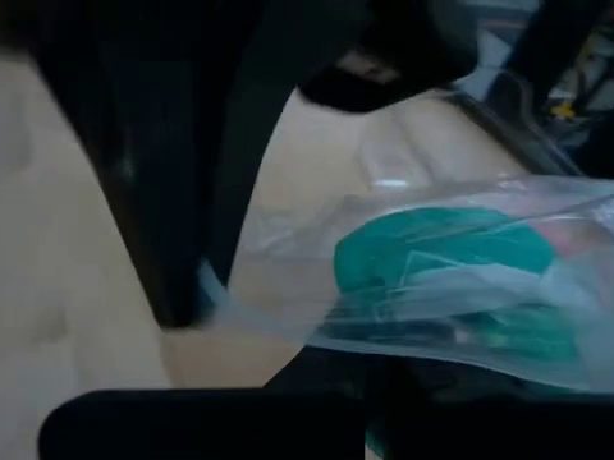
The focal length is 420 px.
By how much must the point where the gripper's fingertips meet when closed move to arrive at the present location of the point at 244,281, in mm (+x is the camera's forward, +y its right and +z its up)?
(194, -60, -18)

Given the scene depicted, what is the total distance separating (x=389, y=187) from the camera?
16.55 inches

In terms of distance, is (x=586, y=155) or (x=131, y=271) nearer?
(x=131, y=271)

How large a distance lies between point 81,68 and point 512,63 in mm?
1103

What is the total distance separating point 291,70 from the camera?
0.329 ft

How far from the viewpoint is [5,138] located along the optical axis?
341 millimetres

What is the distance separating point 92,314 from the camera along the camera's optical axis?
25.8 centimetres

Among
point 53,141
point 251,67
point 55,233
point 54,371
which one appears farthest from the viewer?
point 53,141

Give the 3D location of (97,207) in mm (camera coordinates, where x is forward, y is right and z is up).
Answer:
(316, -155, 17)

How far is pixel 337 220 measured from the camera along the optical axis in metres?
0.37

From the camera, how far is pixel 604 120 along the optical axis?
179.5cm

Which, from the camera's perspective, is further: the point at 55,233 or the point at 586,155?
the point at 586,155

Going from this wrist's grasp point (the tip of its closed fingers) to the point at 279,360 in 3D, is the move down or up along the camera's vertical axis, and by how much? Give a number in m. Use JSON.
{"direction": "down", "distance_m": 0.064}

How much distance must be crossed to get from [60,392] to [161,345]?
0.181 ft

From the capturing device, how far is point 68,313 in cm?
25.6

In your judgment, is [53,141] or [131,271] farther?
[53,141]

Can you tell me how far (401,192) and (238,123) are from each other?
0.34 metres

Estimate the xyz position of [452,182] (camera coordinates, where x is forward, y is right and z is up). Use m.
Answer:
(0.457, 0.163, 0.054)

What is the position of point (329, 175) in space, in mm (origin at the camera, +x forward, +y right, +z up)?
(410, 23, 53)

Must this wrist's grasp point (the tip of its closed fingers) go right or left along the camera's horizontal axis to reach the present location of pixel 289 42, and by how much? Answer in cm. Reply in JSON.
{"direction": "left", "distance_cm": 2.0}

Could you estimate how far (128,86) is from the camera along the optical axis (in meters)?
0.08

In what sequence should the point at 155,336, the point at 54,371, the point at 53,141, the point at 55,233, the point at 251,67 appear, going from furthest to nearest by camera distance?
the point at 53,141 > the point at 55,233 > the point at 155,336 > the point at 54,371 > the point at 251,67

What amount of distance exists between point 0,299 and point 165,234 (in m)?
0.22

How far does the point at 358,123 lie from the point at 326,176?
0.12 meters

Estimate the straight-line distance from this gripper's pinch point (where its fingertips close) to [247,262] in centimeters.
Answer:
21.5

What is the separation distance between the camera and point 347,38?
4.14 inches
